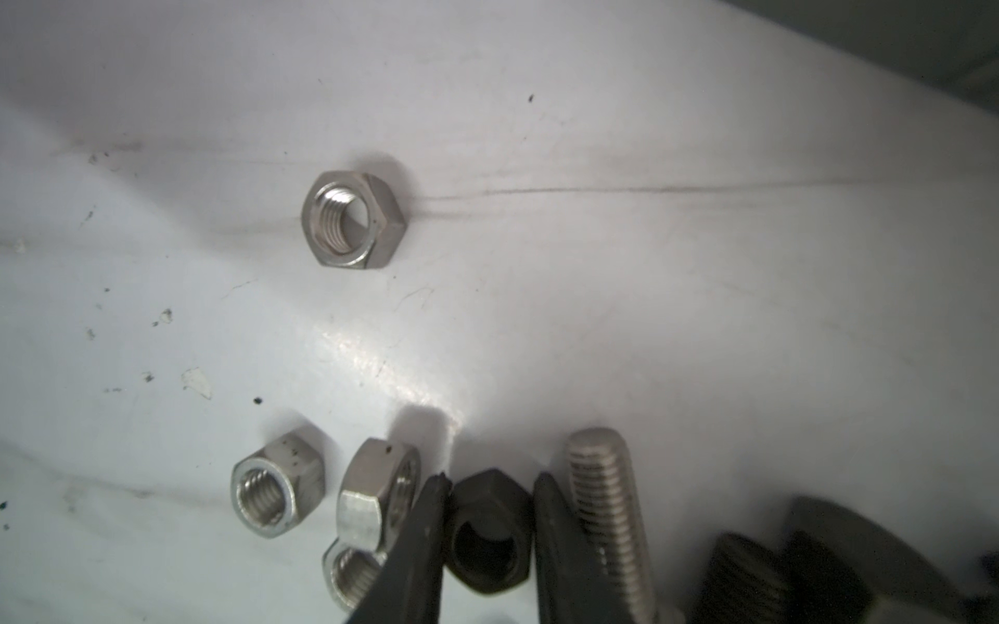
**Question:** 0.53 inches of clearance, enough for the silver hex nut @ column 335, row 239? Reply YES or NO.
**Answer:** NO

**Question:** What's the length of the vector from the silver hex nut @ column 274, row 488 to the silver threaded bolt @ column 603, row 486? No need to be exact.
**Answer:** 4 inches

